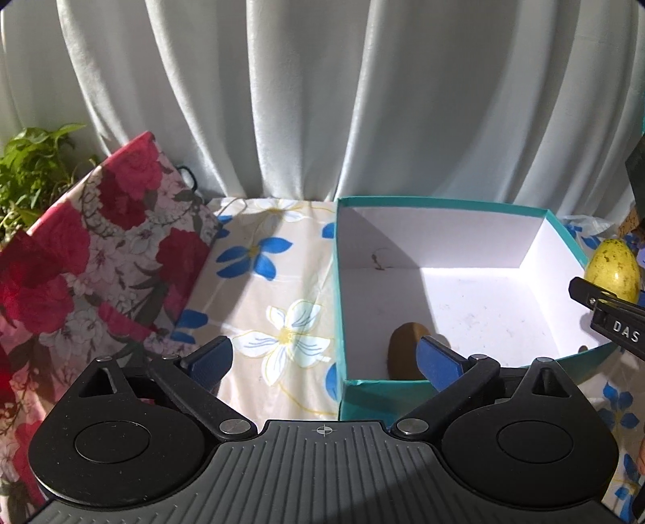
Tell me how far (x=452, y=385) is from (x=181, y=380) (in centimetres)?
8.0

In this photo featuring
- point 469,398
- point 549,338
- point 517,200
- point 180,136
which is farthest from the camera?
point 517,200

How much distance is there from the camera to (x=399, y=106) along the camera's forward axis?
14.59 inches

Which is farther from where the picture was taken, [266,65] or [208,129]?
[208,129]

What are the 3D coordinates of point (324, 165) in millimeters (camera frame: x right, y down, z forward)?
(3, -156, 453)

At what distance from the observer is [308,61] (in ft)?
1.076

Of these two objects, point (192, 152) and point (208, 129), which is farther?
point (192, 152)

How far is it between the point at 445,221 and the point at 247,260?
26.0 cm

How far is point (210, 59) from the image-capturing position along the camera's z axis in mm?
335

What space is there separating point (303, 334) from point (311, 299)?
0.164ft

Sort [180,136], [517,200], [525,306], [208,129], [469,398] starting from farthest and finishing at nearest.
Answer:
[517,200]
[180,136]
[208,129]
[525,306]
[469,398]

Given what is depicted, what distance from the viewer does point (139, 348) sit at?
28.3 cm

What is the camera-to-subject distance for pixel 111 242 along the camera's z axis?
27.3cm

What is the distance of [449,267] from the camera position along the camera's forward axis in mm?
383

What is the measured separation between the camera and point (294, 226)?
1.492ft

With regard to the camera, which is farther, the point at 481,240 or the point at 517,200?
the point at 517,200

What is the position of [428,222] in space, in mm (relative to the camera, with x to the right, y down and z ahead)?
(124, -51, 335)

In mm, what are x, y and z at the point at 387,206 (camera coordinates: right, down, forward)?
(71, -65, 321)

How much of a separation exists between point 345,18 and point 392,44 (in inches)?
2.75

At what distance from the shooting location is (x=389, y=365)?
10.61 inches

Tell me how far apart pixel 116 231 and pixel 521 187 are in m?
0.640

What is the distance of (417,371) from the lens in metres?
0.249

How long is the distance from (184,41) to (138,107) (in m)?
0.160
